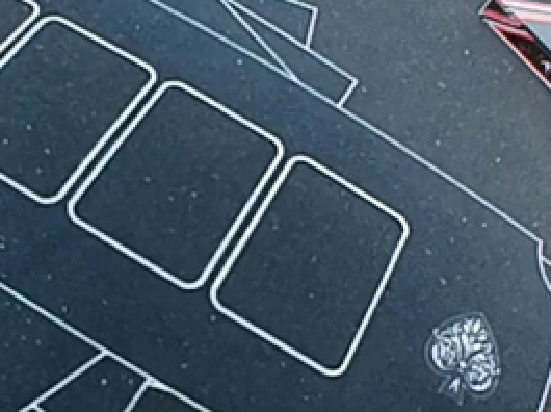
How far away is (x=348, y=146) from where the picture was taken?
0.176 meters

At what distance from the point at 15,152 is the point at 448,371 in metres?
0.109

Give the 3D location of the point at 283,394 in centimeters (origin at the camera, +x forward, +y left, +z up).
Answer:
(14.1, -0.2, -3.8)

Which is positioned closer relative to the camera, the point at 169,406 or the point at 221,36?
the point at 169,406

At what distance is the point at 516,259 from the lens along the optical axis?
0.177 metres

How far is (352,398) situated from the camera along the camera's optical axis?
0.145 metres

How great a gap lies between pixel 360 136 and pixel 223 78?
0.123ft

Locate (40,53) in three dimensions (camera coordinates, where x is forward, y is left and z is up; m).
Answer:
(0.162, 0.056, 0.038)

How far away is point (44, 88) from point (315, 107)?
67mm

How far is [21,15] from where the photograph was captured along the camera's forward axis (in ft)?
0.546

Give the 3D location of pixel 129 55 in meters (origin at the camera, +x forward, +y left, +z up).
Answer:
(0.170, 0.035, 0.038)

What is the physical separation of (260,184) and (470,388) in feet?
0.222

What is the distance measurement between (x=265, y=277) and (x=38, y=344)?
0.165 ft

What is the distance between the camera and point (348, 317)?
0.505ft

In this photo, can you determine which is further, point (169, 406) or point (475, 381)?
point (475, 381)

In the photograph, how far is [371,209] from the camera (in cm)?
16.9

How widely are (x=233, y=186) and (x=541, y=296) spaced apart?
0.084 meters

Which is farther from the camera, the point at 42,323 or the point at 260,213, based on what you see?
the point at 260,213

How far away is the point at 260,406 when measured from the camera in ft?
0.453

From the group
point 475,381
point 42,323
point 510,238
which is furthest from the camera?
point 510,238

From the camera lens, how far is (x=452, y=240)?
17.3cm

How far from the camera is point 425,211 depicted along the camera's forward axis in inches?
6.87

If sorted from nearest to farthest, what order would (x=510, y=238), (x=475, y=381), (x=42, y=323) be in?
(x=42, y=323)
(x=475, y=381)
(x=510, y=238)
